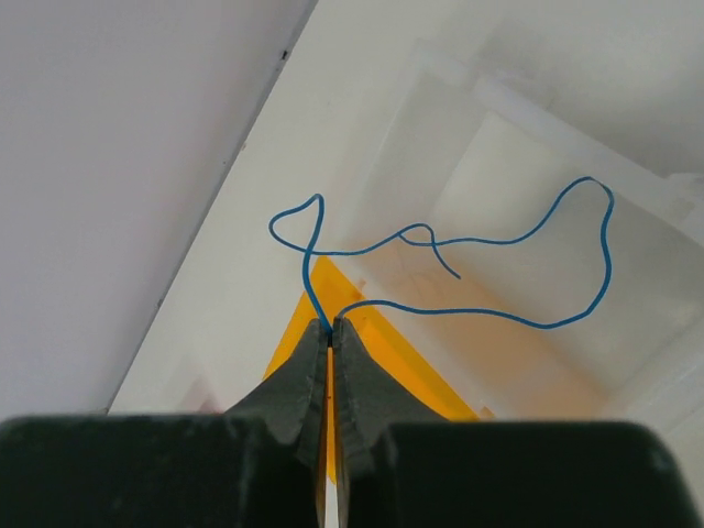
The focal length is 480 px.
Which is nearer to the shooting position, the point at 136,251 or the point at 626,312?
the point at 626,312

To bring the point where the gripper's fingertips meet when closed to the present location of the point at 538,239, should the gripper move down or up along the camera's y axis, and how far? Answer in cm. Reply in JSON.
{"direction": "up", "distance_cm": 3.1}

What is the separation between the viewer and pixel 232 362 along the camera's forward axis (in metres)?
0.510

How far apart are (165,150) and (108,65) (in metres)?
0.101

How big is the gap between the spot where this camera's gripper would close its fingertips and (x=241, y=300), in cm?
35.2

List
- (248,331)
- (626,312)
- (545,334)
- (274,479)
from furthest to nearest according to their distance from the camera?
(248,331), (545,334), (626,312), (274,479)

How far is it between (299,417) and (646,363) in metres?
0.226

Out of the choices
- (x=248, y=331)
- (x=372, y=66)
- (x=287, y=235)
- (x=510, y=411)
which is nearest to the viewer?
(x=510, y=411)

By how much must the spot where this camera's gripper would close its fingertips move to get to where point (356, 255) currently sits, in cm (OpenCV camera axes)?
(1.0, -2.2, 11.4)

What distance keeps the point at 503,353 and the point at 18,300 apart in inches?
19.72

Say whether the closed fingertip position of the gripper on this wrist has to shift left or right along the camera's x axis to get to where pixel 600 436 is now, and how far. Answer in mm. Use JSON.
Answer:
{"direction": "right", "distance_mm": 25}

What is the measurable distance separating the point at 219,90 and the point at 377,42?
15.7 centimetres

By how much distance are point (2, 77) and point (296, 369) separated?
338 mm

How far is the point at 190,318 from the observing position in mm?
563

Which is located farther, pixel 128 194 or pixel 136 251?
pixel 136 251

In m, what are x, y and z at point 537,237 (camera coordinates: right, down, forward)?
(0.101, -0.015, 0.265)

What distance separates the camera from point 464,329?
261 mm

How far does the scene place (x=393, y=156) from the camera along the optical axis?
0.788 feet

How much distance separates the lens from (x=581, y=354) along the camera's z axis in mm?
258

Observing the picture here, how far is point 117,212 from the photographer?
463 millimetres

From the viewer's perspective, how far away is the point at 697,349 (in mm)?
188

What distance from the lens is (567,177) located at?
24.9 cm

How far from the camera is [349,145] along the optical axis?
0.356 m

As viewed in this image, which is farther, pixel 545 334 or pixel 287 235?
pixel 287 235

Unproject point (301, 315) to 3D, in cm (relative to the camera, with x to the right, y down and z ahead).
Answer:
(-3.2, 3.1, 29.2)

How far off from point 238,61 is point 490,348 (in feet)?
1.003

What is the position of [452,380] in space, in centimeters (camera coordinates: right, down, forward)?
(4.6, 5.4, 22.3)
